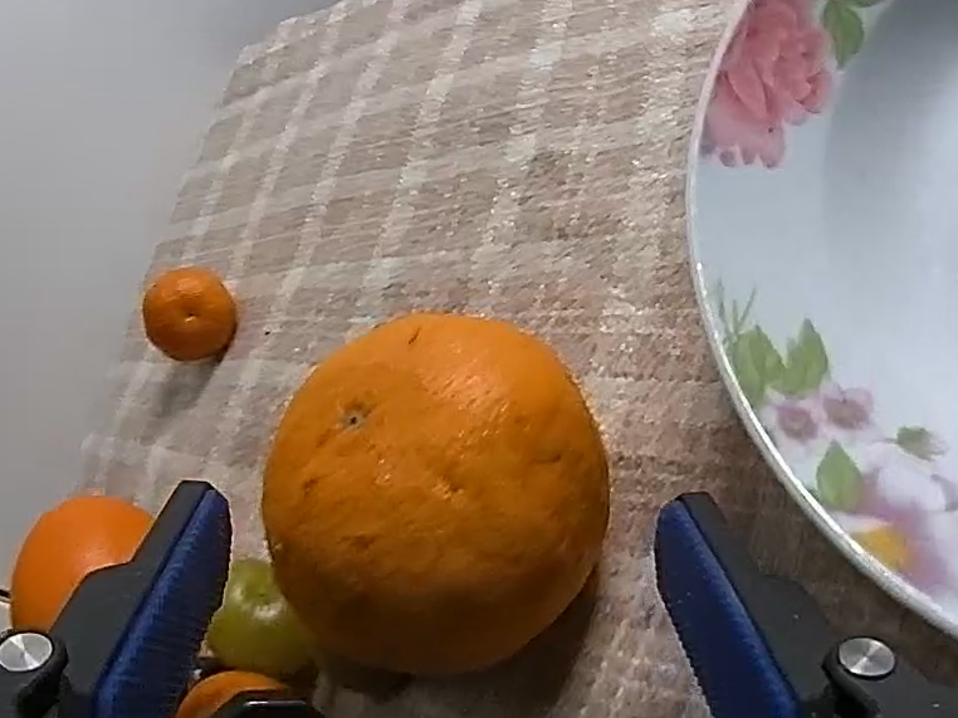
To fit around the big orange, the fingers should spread 66 mm.
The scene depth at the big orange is 127 mm.
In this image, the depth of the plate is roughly 139 mm.
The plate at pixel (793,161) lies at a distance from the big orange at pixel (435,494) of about 93 mm.
